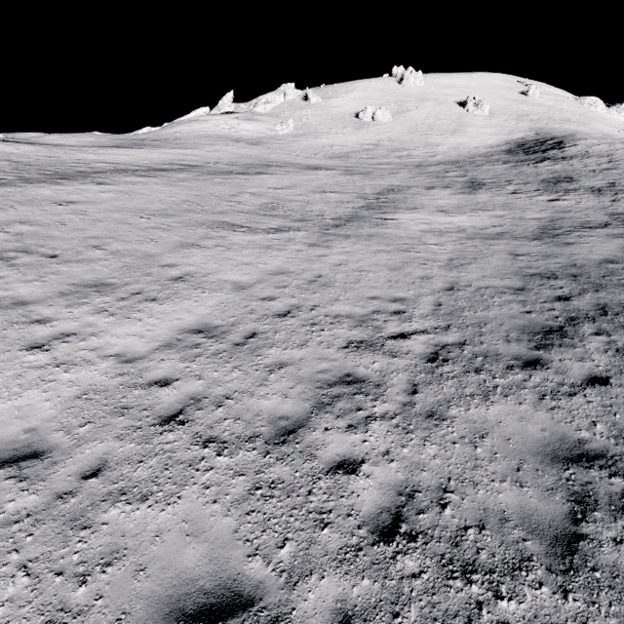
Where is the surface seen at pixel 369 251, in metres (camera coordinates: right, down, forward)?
(2.48, -2.65, 13.55)

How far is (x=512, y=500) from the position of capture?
455cm

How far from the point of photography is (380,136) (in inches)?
2392

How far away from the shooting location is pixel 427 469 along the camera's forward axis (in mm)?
5012

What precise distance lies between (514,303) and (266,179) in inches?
847

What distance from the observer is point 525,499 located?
456 cm

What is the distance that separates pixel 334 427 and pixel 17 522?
4724mm

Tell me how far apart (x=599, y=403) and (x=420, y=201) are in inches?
733

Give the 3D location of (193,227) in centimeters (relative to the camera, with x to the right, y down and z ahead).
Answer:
(-551, -392, 1452)

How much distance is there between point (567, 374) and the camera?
6.82m

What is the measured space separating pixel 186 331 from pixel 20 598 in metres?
5.33

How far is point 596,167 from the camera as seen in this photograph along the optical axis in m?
31.4

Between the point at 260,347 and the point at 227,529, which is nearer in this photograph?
the point at 227,529

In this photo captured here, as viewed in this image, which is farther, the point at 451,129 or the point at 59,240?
the point at 451,129

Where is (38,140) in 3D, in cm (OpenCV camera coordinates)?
(-3657, -2288, 4172)

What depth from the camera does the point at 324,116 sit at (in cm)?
7162

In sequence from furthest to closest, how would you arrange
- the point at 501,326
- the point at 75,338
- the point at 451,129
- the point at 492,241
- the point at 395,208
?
the point at 451,129, the point at 395,208, the point at 492,241, the point at 501,326, the point at 75,338

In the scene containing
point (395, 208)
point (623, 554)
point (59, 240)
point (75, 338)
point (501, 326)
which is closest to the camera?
point (623, 554)

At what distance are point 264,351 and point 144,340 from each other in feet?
9.87

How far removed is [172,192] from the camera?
19.3 metres

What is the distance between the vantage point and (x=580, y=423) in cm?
570

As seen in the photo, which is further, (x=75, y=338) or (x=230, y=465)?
(x=75, y=338)

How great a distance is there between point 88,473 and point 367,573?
434 centimetres
